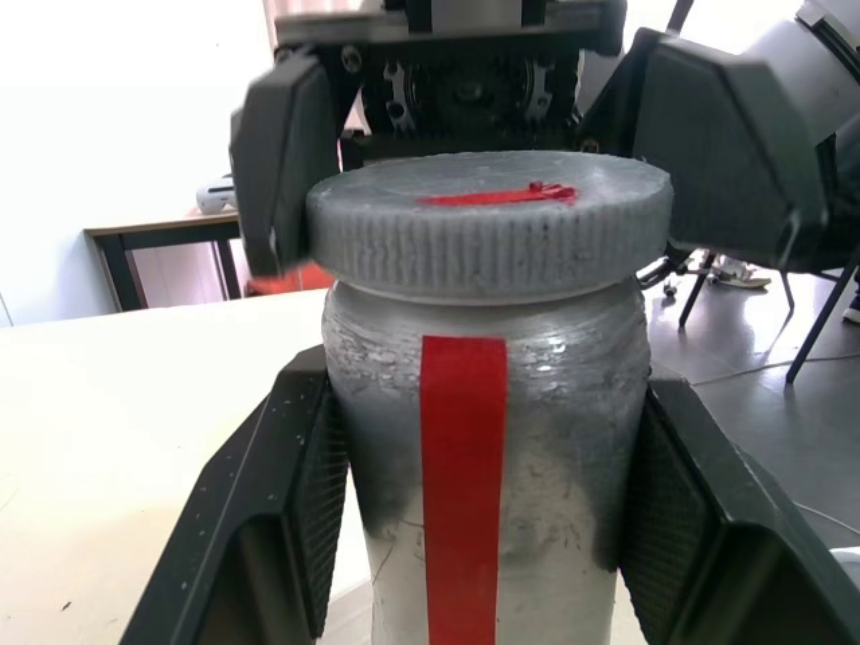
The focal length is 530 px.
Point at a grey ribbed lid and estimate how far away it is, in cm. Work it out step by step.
Pixel: (386, 242)
Edges: (311, 227), (667, 227)
Size in pixels = 667 − 311 = 356 px
Physical size ≈ 4.3 cm
Distance = focal length × physical size / size in pixels = 530 × 4.3 / 356 = 6.4 cm
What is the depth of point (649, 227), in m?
0.061
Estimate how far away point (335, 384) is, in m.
0.075
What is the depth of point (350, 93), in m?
0.119
